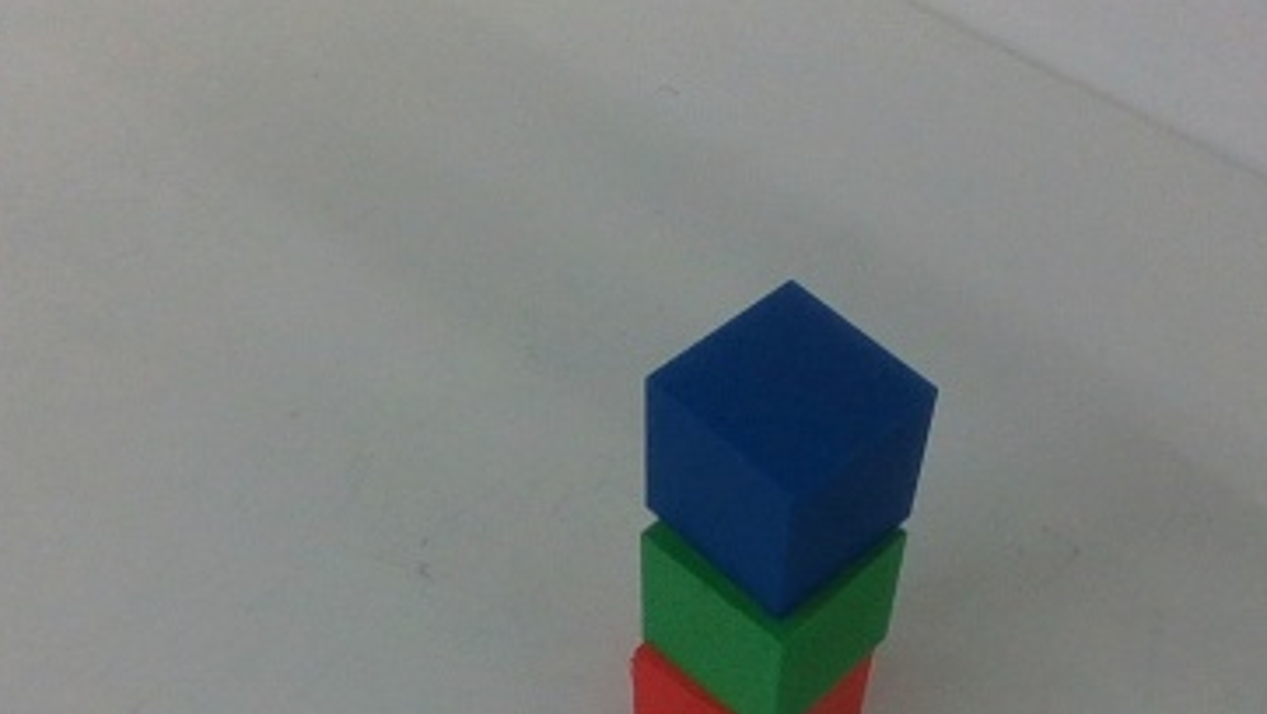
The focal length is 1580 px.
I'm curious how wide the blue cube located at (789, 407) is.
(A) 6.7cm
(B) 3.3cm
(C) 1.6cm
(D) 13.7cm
A
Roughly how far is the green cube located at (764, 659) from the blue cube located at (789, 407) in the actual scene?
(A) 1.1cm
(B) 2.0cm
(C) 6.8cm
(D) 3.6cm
C
